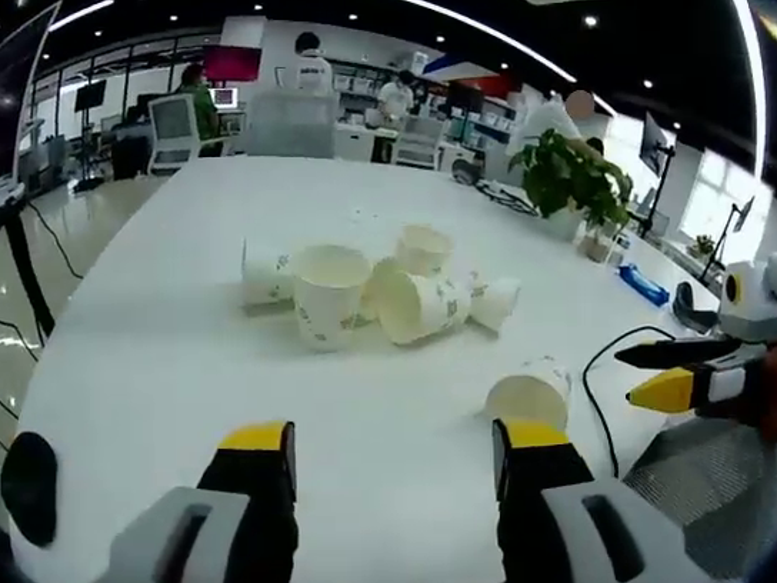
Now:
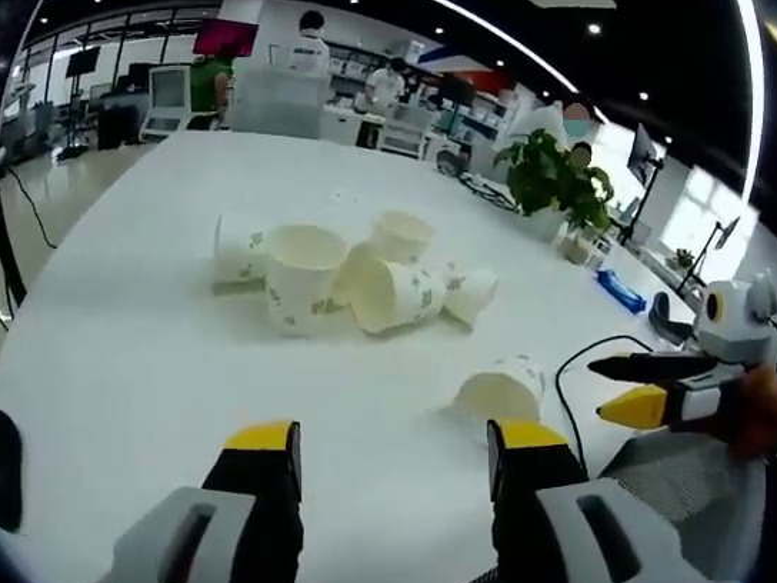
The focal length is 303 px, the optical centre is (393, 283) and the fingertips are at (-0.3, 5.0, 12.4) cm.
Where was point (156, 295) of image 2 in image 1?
[186, 319]
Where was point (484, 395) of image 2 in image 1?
[512, 397]
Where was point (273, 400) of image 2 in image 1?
[301, 413]
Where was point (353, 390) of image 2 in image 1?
[384, 401]
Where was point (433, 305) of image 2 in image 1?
[459, 314]
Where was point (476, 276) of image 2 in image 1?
[498, 283]
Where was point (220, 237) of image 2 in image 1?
[247, 261]
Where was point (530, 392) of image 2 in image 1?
[556, 391]
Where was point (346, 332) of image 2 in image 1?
[376, 345]
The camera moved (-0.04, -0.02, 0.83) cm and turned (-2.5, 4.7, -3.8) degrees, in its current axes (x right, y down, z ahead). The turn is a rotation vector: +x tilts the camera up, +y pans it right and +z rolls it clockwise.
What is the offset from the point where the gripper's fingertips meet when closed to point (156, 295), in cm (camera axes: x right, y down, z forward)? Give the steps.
Same point in image 1: (186, 319)
Lens distortion: too large to triangulate
Depth by eye ≈ 24.0 cm
Right of the camera ≈ -24.3 cm
Down from the camera ≈ 1.2 cm
From the fingertips = (right, down, depth) - fingertips = (-24.3, 1.2, 24.0) - (-0.3, 5.0, 12.4) = (-24.0, -3.8, 11.6) cm
Is that point where the fingertips would close? no
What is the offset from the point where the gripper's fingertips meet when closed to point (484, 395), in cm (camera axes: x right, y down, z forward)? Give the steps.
Same point in image 1: (512, 397)
Lens distortion: too large to triangulate
Depth by eye ≈ 22.0 cm
Right of the camera ≈ 7.3 cm
Down from the camera ≈ 8.8 cm
From the fingertips = (right, down, depth) - fingertips = (7.3, 8.8, 22.0) - (-0.3, 5.0, 12.4) = (7.6, 3.8, 9.6) cm
Is that point where the fingertips would close? no
